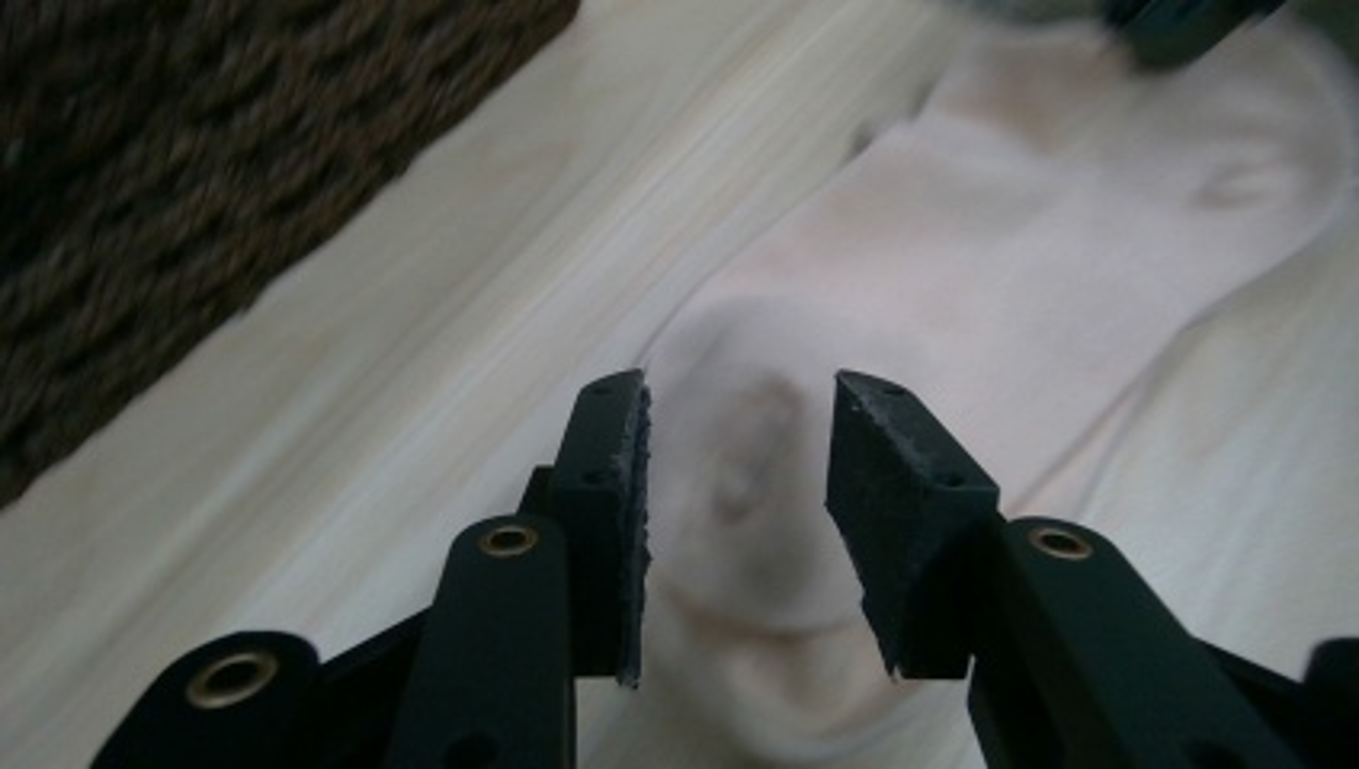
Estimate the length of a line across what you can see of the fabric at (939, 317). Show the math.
Physical size ≈ 8.7 cm
Opposite edges: (803, 205), (1100, 450)
Apparent size = √((1100 - 803)² + (450 - 205)²) = 385 px
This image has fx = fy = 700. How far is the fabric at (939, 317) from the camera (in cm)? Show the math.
Depth = focal length · physical size / apparent size = 700 · 8.7 / 385 = 15.8 cm
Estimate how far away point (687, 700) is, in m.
0.13
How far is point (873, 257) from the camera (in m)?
0.17
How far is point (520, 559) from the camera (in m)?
0.07
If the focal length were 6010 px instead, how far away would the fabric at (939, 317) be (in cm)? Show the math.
Depth = focal length · physical size / apparent size = 6010 · 8.7 / 385 = 135.8 cm
